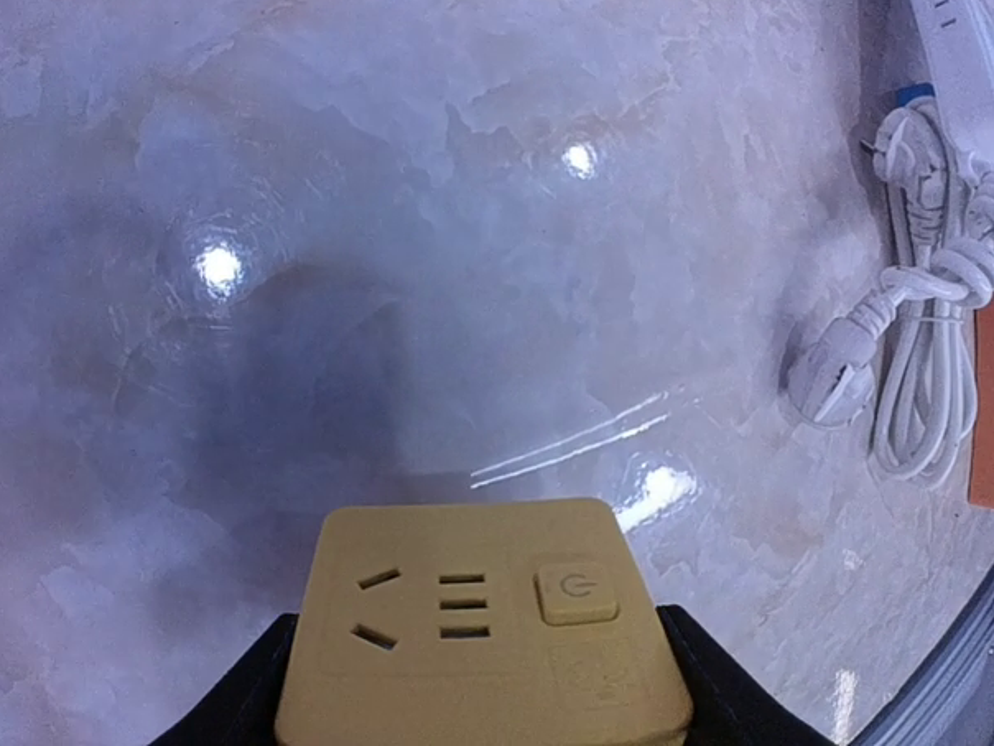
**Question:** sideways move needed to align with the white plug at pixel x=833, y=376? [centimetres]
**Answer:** Right by 12.1 cm

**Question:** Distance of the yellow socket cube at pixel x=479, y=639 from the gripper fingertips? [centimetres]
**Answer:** Roughly 2.2 cm

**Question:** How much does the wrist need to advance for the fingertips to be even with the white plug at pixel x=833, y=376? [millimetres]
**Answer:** Roughly 86 mm

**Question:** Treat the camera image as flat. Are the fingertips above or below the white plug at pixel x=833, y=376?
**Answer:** Below

